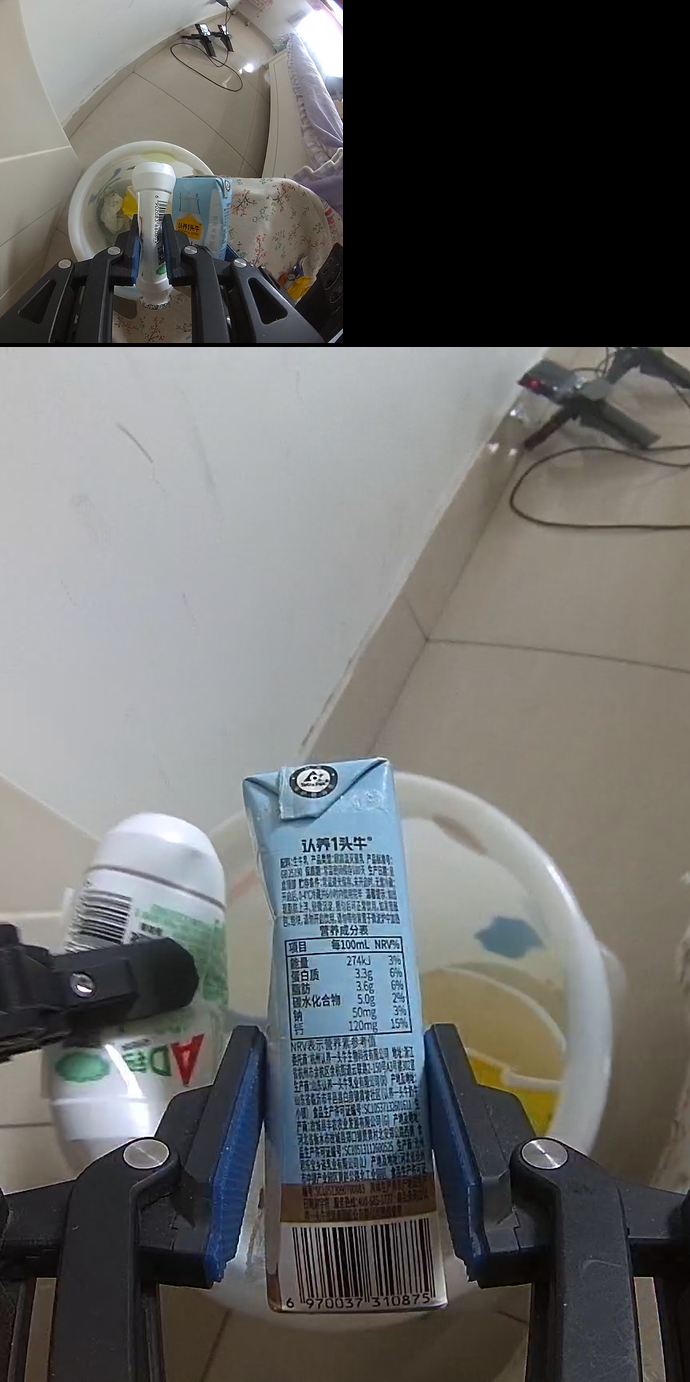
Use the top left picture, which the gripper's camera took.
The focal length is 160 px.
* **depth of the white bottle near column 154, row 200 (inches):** 4
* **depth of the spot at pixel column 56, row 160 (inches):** 8
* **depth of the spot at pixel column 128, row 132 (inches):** 20
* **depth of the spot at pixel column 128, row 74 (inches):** 20
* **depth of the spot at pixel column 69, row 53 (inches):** 7
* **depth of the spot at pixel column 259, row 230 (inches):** 9
